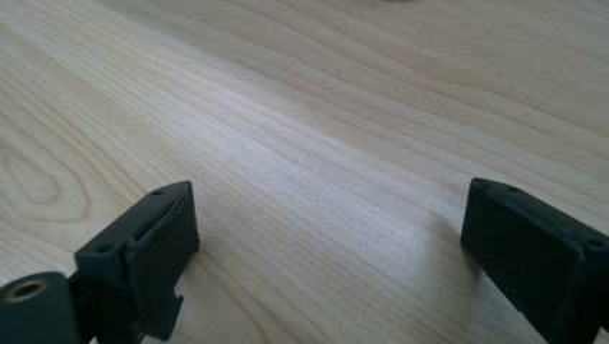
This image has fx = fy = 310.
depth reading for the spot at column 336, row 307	9.3 cm
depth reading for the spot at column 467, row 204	8.5 cm
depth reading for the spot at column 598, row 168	11.4 cm
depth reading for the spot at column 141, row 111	12.6 cm
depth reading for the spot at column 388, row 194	11.0 cm
